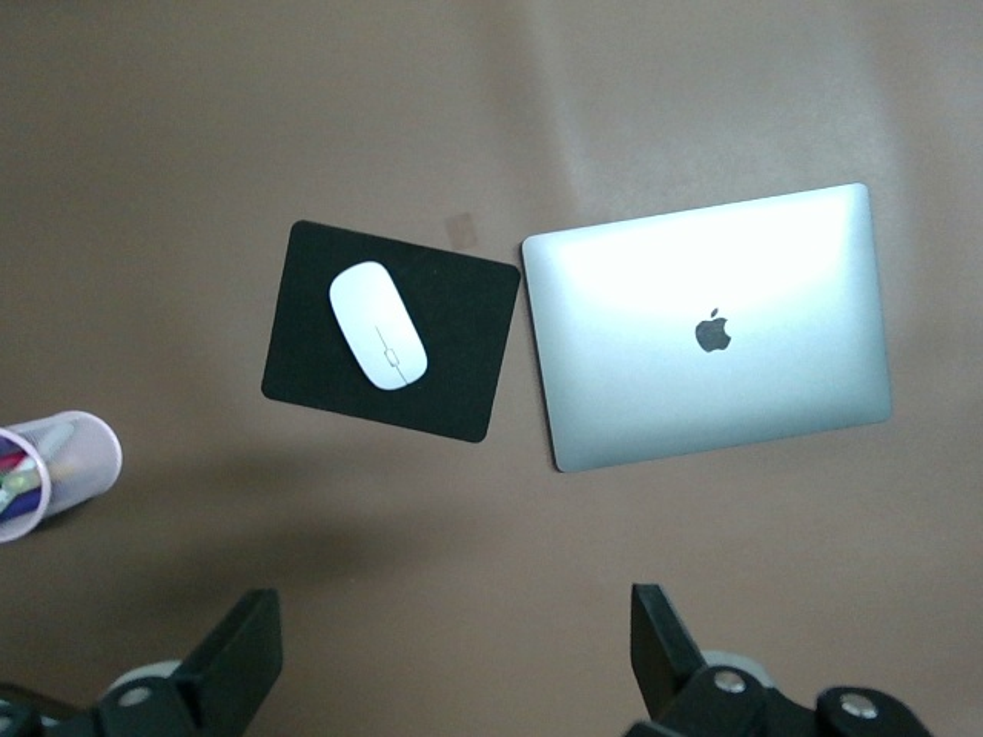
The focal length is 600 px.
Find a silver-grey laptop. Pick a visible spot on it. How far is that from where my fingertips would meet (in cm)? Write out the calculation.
Where the fingertips would meet: at (458, 600), depth: about 16.4 cm
Silver-grey laptop: at (722, 326), depth: about 51.7 cm
Forward = object depth - fingertip depth = 51.7 - 16.4 = 35.3 cm
Right of the fingertips: about 20.7 cm
Down from the fingertips: about -10.5 cm
Total distance = sqrt(forward^2 + right^2 + down^2) = sqrt(35.3^2 + 20.7^2 + (-10.5)^2) = 42.2 cm
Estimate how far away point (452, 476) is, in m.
0.539
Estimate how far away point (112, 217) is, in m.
0.521
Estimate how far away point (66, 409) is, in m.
0.537
